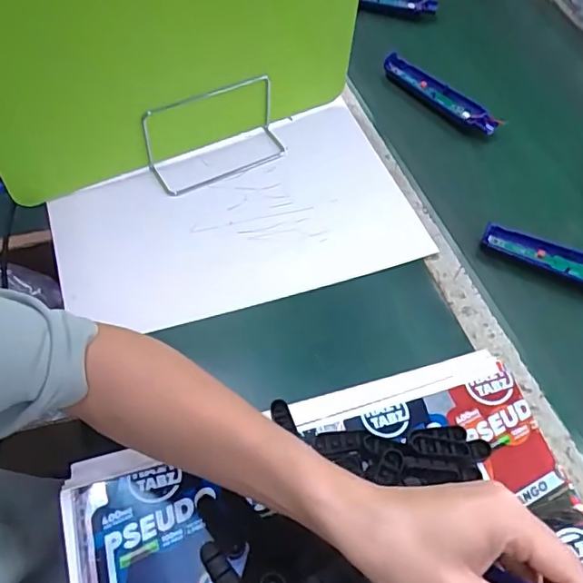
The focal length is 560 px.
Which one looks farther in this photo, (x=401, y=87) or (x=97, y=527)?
(x=401, y=87)

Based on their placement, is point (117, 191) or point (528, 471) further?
point (117, 191)

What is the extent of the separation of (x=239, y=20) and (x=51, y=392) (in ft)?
1.028

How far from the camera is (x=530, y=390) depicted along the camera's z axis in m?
0.497

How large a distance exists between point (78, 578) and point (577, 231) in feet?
1.952

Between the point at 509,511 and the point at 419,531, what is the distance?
0.046 metres

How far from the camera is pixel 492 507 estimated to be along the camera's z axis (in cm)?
28.1

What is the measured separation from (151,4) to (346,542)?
0.338 m

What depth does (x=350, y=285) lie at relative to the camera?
1.795ft

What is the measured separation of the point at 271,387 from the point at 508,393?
0.202 meters

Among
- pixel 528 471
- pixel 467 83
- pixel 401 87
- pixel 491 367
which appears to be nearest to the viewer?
pixel 528 471

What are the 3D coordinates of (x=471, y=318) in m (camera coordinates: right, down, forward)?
(0.175, 0.026, 0.539)

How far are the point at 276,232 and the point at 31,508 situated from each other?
342 mm

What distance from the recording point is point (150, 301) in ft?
2.275

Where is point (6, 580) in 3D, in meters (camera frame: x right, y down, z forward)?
(-0.203, 0.206, 0.396)

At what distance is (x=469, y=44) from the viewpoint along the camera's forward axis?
35.89 inches

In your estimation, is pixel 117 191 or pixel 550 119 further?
pixel 550 119

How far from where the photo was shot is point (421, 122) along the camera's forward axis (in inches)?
29.45

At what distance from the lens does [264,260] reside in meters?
0.606

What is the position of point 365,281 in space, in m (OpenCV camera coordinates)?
(0.073, -0.009, 0.552)

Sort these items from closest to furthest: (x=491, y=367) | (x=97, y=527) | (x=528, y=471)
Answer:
(x=97, y=527) < (x=528, y=471) < (x=491, y=367)

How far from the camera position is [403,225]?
777 millimetres

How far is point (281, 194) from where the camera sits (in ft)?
2.013
